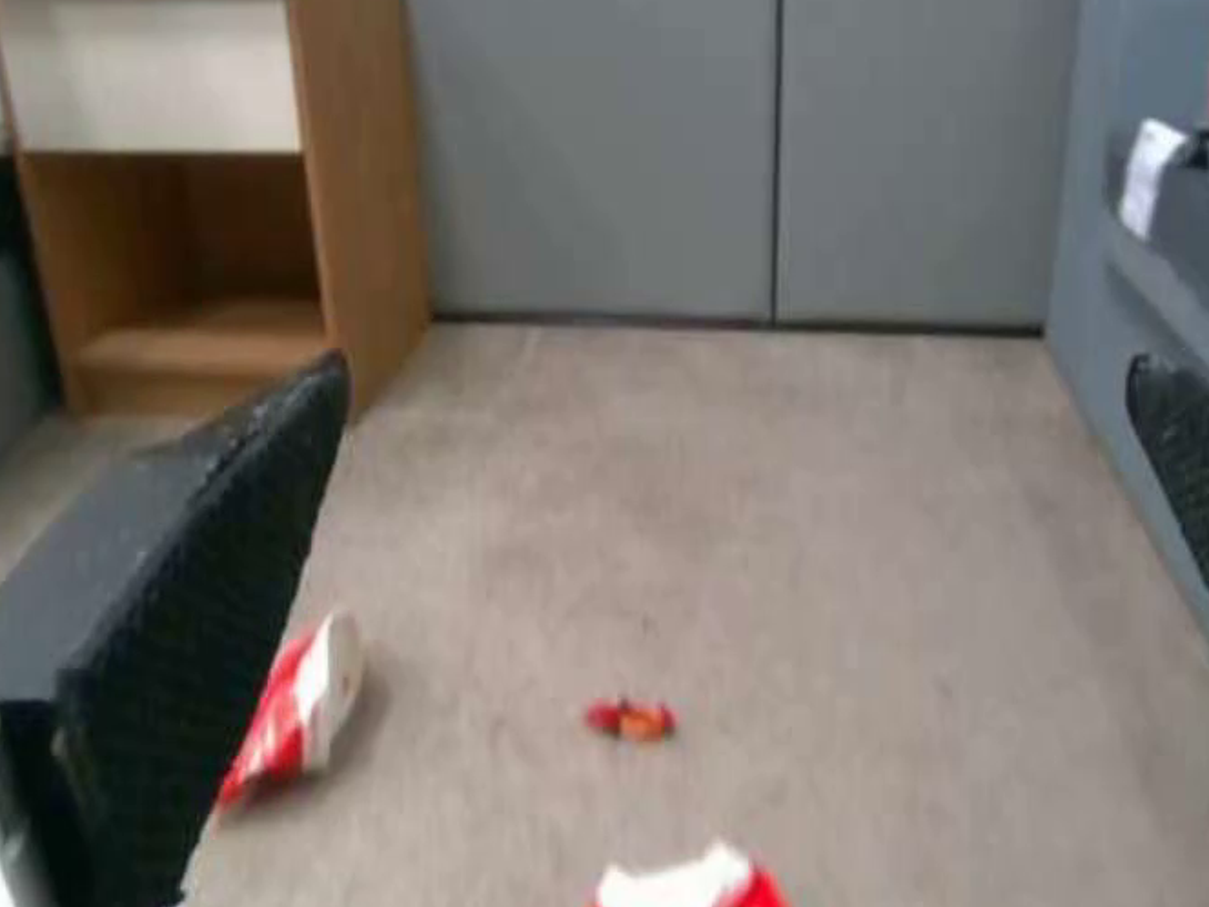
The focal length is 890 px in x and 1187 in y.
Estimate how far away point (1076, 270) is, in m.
1.096
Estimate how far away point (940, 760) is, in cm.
70.6
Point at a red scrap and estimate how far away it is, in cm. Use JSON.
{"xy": [630, 716], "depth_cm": 74.3}
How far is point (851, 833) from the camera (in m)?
0.654
